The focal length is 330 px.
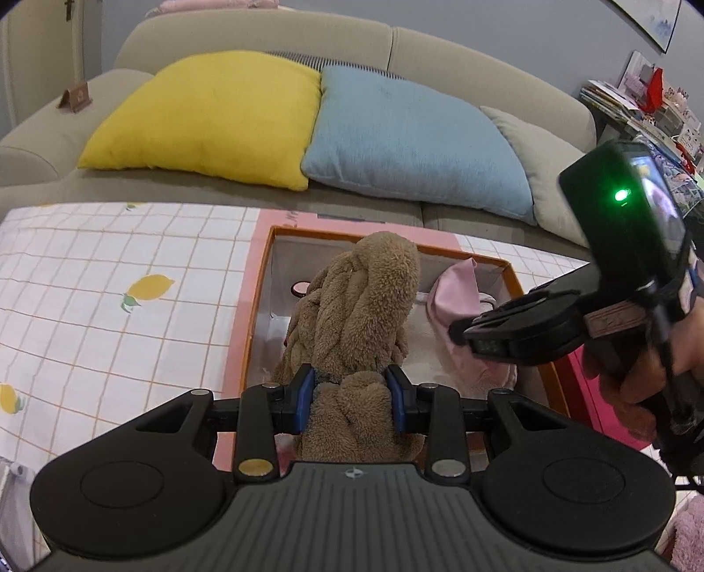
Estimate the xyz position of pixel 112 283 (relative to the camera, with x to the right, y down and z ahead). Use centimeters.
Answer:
(-27.9, -1.2, 31.2)

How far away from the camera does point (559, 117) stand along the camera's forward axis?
103.7cm

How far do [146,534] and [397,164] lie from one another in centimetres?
51.2

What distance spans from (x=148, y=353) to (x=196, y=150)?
322 mm

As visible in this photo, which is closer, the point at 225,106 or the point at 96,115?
the point at 225,106

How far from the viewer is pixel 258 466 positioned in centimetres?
6.1

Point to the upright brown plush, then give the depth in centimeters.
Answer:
(361,317), 13.6 centimeters

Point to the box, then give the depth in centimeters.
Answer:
[506,266], 28.1 centimeters

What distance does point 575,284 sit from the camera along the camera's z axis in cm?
14.2

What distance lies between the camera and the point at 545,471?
0.169 ft

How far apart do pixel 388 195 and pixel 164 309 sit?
375 millimetres

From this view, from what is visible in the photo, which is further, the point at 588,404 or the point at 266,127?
the point at 266,127

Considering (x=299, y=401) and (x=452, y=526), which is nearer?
(x=452, y=526)

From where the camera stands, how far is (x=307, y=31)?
84.7cm

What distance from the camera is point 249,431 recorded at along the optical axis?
74 mm

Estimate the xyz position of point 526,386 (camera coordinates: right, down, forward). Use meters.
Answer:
(0.139, 0.073, 0.226)

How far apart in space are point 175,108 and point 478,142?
0.553m

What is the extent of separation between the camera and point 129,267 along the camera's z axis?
0.333 meters

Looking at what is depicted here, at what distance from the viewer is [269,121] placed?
45.8 centimetres
